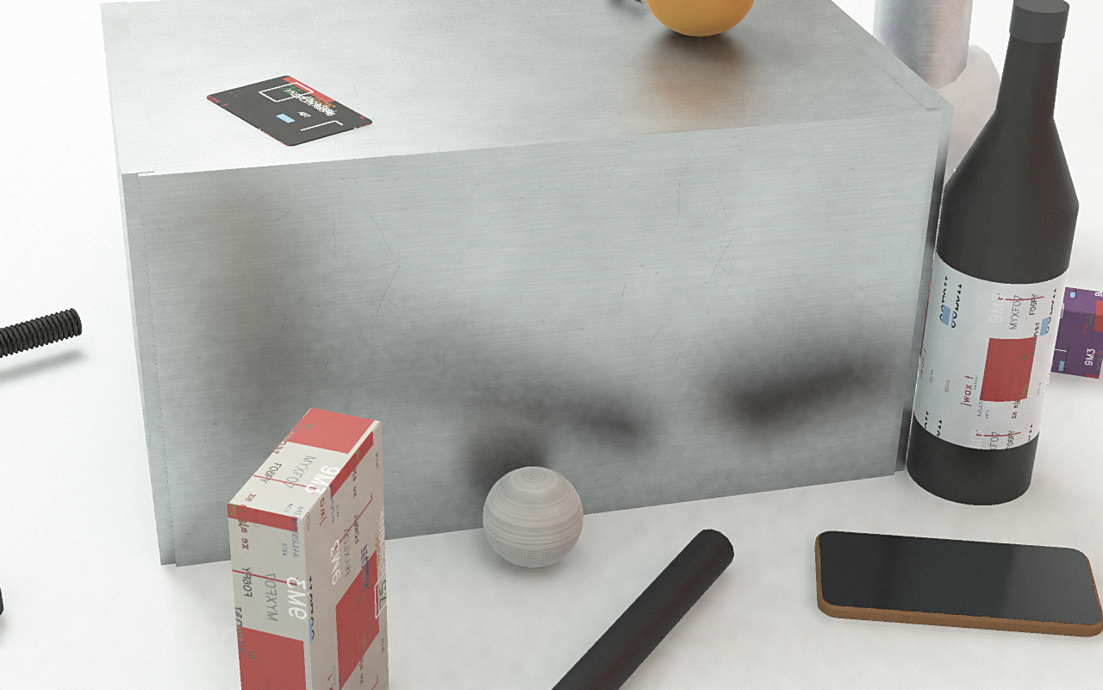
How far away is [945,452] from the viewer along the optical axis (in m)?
1.111

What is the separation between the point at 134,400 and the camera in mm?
1205

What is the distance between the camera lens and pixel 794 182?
1028mm

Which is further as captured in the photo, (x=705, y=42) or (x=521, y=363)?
(x=705, y=42)

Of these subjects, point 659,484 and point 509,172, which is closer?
point 509,172

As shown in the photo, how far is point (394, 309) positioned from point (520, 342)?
0.249ft

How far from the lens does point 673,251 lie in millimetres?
1030

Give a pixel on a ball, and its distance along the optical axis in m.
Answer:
(532, 517), 1.021 m

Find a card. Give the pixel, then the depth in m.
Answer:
(289, 110), 1.007 m

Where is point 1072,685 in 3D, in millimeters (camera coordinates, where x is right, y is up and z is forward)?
(273, -178, 976)

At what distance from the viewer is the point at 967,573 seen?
1.046m

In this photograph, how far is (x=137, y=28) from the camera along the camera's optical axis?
1.117 meters

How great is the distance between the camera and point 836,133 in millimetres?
1019

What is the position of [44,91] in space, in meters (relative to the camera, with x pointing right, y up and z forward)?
(-0.453, 0.226, 1.661)

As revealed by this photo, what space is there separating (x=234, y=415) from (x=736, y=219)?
0.969ft

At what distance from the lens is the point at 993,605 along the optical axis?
1020mm

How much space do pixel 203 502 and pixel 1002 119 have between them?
1.610 ft

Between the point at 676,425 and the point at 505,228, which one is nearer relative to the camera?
the point at 505,228

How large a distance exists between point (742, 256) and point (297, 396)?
0.849 ft
